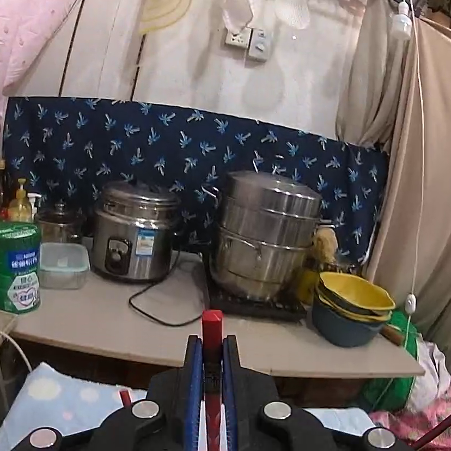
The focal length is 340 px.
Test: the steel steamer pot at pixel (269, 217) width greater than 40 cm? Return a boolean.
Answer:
False
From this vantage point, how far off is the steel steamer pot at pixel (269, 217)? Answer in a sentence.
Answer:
It's roughly 80.9 cm from the lens.
